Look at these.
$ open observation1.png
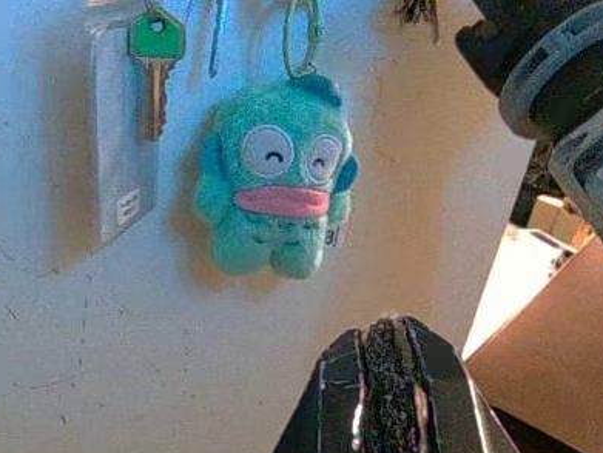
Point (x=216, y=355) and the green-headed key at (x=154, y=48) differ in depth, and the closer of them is the green-headed key at (x=154, y=48).
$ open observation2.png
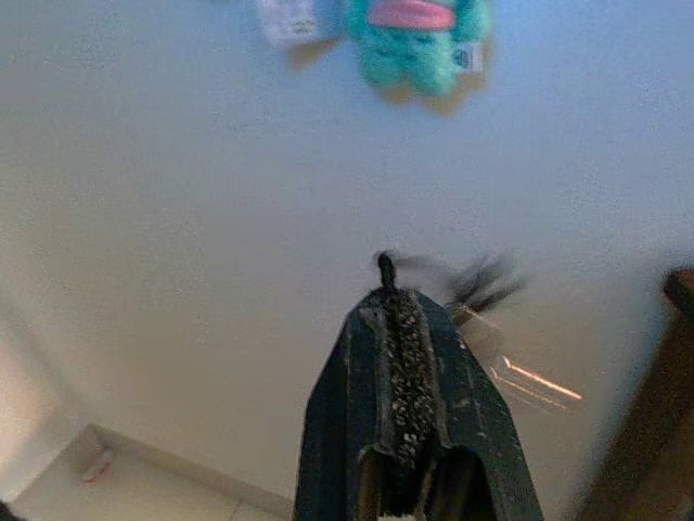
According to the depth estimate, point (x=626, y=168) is 27 cm from the camera.
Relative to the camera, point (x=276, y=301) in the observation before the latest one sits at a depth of 30 cm.
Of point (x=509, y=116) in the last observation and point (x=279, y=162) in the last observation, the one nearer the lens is point (x=509, y=116) in the last observation.
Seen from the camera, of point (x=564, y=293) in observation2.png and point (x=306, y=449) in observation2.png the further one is point (x=564, y=293) in observation2.png.
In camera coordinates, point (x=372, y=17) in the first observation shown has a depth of 29 cm.
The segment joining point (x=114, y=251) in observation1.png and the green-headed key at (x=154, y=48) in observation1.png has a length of 8 cm.
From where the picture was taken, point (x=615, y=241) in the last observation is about 29 cm away.
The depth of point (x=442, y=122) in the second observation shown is 29 cm.
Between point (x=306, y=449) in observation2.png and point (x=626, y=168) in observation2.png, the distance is 28 cm.
